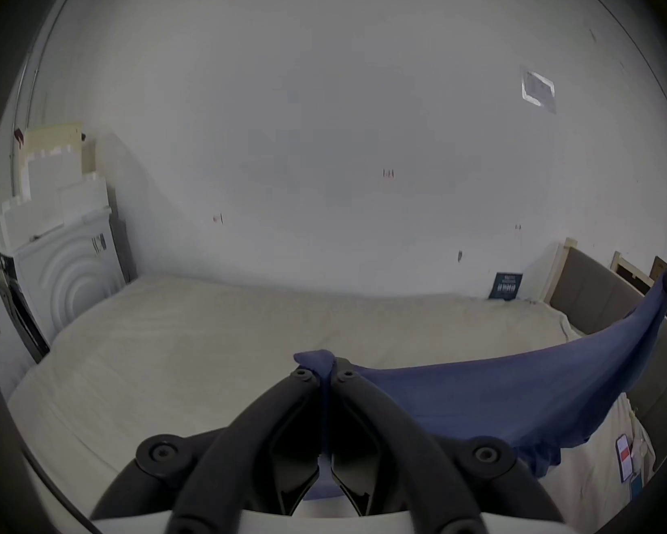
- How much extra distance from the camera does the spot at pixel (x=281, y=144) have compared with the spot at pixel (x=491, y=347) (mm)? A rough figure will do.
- 113 millimeters
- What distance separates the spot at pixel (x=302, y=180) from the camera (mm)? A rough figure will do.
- 754 millimeters
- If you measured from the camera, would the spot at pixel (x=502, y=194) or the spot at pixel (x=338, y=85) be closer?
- the spot at pixel (x=338, y=85)
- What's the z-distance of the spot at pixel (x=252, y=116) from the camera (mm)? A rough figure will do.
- 659 millimeters
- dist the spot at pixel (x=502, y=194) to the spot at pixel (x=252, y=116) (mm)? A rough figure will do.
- 976 millimeters
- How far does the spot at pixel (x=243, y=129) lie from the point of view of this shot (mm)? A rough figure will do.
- 680 millimeters
